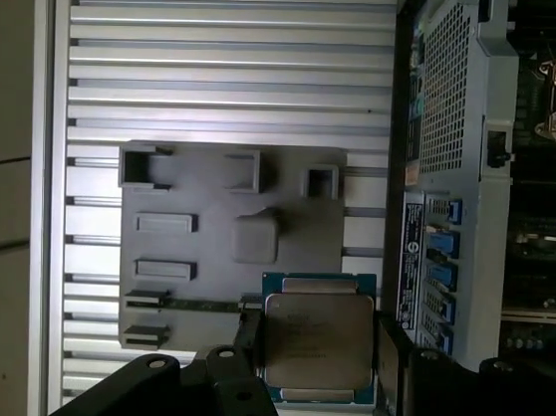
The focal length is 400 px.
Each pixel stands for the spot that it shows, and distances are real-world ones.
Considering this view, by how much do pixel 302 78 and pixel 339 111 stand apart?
4.9cm

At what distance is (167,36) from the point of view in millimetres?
389

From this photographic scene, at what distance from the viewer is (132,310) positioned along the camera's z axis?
37.3 centimetres

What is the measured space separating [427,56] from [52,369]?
1.536 feet

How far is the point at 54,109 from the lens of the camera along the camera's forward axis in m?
0.40

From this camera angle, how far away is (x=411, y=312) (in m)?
0.36

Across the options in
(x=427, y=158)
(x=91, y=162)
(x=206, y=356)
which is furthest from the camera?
(x=91, y=162)

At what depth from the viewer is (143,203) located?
39.0 centimetres

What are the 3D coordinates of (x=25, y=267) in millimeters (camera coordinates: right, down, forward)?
(-810, 190, 1273)

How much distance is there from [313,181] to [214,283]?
0.14 m

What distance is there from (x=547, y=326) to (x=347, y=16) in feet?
1.14

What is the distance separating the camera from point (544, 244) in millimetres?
294

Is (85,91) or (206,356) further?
(85,91)

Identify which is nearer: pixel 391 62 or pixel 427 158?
pixel 427 158

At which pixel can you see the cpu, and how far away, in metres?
(317, 335), 0.156 metres

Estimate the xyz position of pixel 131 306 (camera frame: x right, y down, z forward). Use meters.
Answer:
(-0.139, 0.093, 0.375)

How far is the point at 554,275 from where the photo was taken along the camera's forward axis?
35.5 centimetres

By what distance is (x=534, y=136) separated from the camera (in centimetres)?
34.9
